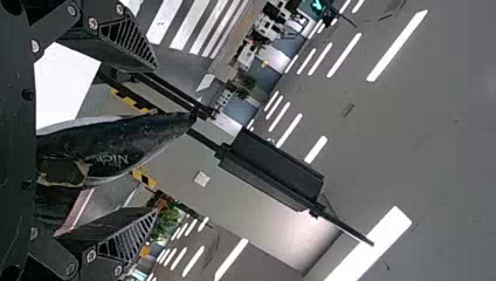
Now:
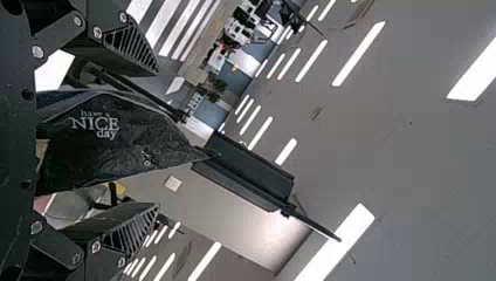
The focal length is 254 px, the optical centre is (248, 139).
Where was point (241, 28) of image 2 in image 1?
[271, 24]
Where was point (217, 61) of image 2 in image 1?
[246, 58]
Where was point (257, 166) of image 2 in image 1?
[285, 164]
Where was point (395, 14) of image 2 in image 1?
[440, 1]
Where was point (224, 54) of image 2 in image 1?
[253, 50]
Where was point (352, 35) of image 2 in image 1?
[389, 27]
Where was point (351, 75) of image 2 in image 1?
[387, 69]
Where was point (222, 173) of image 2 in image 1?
[250, 171]
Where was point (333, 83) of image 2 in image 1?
[368, 78]
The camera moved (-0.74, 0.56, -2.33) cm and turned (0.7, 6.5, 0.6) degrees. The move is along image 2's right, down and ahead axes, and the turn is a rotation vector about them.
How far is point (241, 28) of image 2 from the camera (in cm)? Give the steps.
Same point in image 1: (271, 24)
Lens distortion: small
Without the rotation = (271, 24) rotated by (-0.7, -6.5, -0.6) degrees = (241, 28)
Disparity in x = 241 - 241 = 0 px, too small to triangulate
Depth by eye ≈ 856.7 cm
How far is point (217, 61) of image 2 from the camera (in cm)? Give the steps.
Same point in image 1: (246, 58)
Lens distortion: small
Without the rotation = (246, 58) rotated by (-0.7, -6.5, -0.6) degrees = (216, 61)
Disparity in x = 216 - 217 = -1 px, too small to triangulate
Depth by eye ≈ 877.6 cm
